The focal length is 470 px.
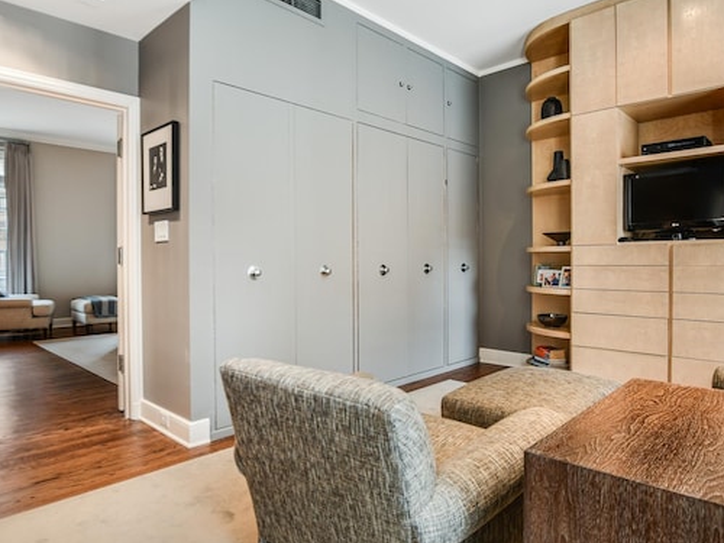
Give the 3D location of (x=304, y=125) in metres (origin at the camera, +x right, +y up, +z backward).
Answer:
(-0.37, 0.97, -3.11)

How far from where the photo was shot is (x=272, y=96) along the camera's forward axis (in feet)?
9.63

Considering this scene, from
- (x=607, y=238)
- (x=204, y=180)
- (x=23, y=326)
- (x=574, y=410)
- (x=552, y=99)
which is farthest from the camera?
(x=23, y=326)

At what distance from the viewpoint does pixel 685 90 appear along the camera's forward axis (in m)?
2.95

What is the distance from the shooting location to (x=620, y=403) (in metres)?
1.32

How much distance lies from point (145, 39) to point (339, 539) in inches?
122

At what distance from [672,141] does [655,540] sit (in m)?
3.15

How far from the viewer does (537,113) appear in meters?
4.15

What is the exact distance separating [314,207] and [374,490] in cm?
235

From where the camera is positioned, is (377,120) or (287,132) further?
(377,120)

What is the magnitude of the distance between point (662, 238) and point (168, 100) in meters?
3.30

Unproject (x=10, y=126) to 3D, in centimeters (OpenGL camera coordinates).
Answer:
(-474, 197, -652)

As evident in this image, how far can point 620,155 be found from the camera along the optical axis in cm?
325

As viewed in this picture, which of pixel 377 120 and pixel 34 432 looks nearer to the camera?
pixel 34 432

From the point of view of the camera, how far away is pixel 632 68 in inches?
124

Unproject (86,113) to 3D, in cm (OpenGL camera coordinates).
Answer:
(-336, 194, -584)

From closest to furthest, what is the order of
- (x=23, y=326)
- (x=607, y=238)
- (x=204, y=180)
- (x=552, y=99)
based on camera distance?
1. (x=204, y=180)
2. (x=607, y=238)
3. (x=552, y=99)
4. (x=23, y=326)

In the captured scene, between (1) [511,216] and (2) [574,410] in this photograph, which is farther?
(1) [511,216]

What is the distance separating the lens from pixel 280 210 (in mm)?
2990

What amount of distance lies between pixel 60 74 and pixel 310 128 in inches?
58.0

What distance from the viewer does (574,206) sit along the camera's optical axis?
11.3ft

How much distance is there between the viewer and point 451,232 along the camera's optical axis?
14.0 feet

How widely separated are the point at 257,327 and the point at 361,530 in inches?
75.6
